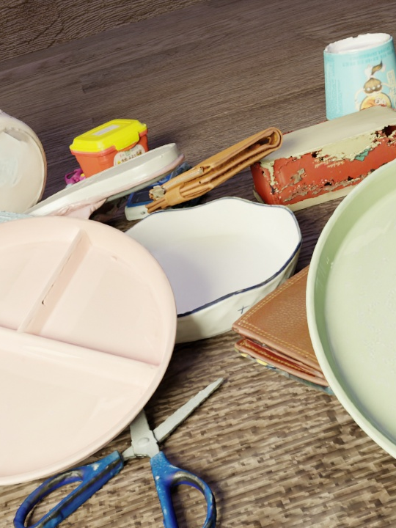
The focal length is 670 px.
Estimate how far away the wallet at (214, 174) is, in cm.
68.6
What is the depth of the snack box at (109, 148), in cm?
89.1
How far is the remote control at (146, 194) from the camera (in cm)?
83.2
